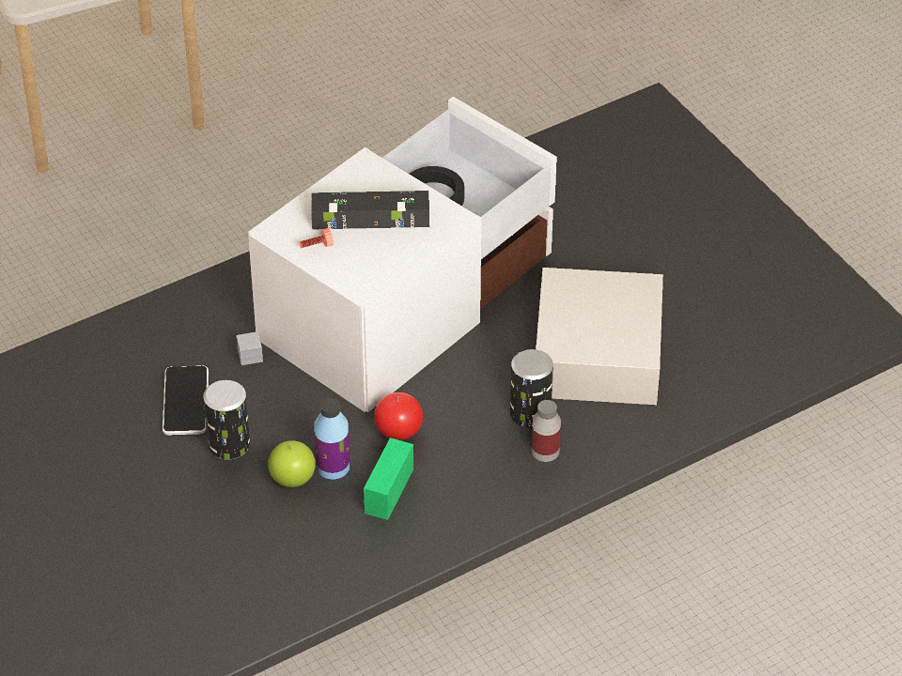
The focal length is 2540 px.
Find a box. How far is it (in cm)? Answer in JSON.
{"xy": [370, 209], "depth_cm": 401.0}
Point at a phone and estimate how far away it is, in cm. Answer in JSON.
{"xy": [184, 400], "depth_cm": 409.0}
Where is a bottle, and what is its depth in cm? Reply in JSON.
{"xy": [332, 440], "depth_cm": 391.9}
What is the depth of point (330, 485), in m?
3.97
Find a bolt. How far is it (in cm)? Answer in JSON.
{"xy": [318, 239], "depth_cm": 399.3}
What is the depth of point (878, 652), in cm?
487.9
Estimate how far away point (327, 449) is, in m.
3.93
